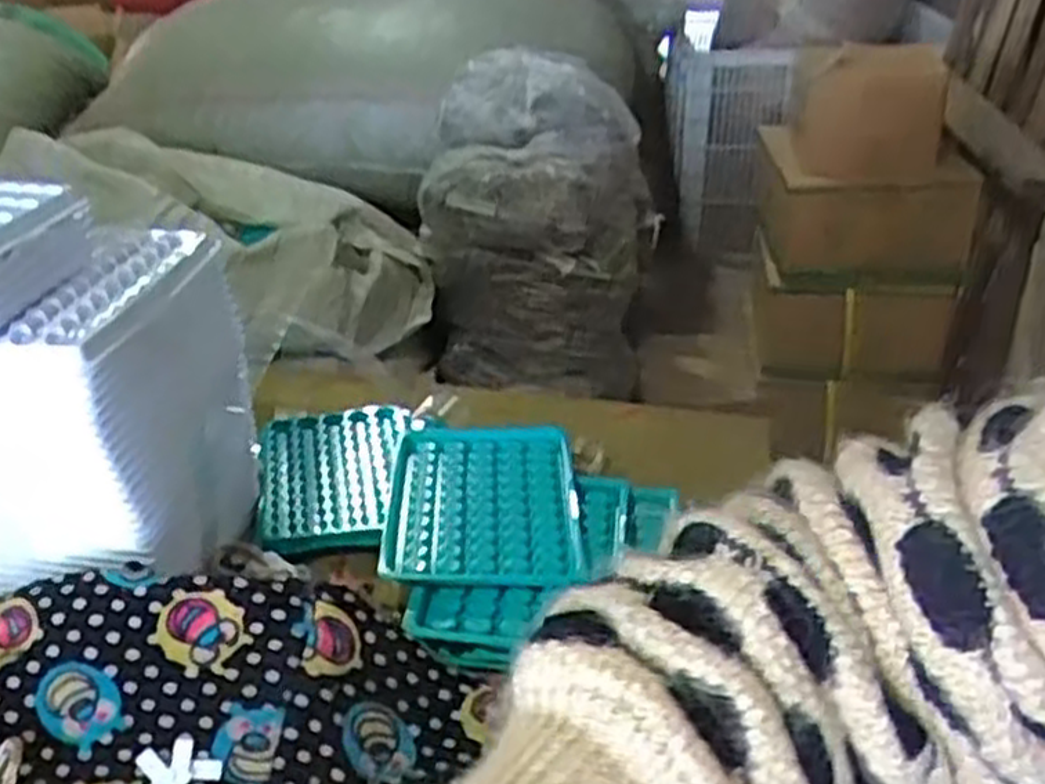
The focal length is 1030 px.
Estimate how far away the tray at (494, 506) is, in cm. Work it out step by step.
Edge pixels: (387, 508), (579, 508)
Real span ≈ 9.9 cm
Span in pixels = 579 - 387 = 192 px
Distance from the camera = focal length * real span / span in pixels = 1030 * 9.9 / 192 = 53.1 cm
